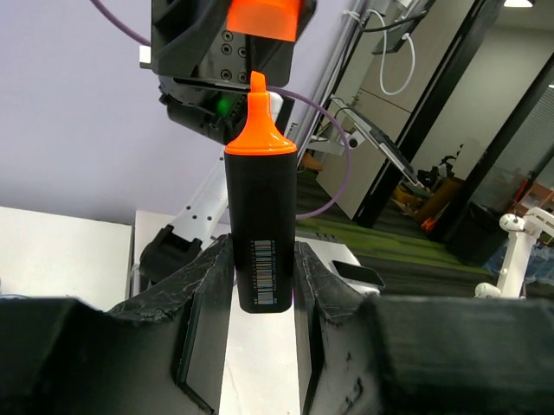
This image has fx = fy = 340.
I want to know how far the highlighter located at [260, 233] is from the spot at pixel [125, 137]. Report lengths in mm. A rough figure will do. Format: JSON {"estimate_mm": 635}
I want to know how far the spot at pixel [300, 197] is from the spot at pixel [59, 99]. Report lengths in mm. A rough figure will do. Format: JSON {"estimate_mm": 3168}
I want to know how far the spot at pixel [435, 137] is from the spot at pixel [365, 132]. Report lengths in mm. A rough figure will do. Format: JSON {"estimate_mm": 3745}
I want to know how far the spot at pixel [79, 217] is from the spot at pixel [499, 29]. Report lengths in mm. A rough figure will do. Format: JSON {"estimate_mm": 4379}
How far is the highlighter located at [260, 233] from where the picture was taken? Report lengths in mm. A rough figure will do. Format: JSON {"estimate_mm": 136}
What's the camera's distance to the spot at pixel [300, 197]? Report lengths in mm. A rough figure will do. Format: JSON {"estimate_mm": 3708}
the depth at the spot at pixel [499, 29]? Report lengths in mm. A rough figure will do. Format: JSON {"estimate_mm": 3530}
